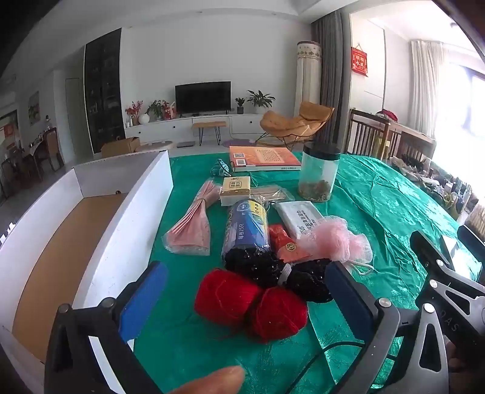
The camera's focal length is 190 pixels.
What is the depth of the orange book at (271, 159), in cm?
58.7
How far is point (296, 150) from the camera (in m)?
2.353
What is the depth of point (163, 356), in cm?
14.1
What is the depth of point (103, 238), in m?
0.153
